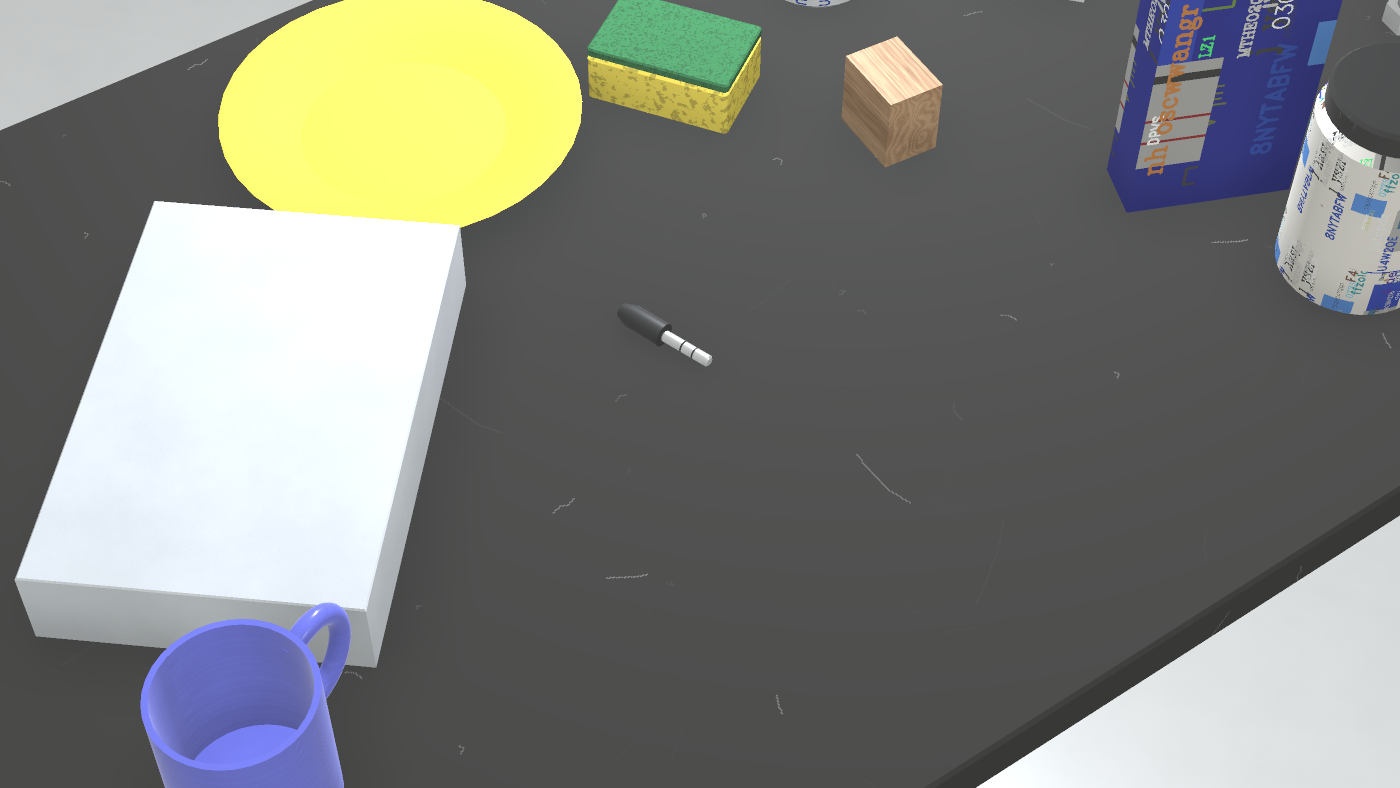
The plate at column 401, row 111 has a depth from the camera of 51.3 inches.
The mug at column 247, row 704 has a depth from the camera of 40.3 inches.
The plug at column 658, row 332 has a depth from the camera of 46.6 inches.
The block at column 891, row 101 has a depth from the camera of 49.1 inches.
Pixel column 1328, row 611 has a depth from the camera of 80.0 inches.
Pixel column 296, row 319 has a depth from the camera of 44.9 inches.
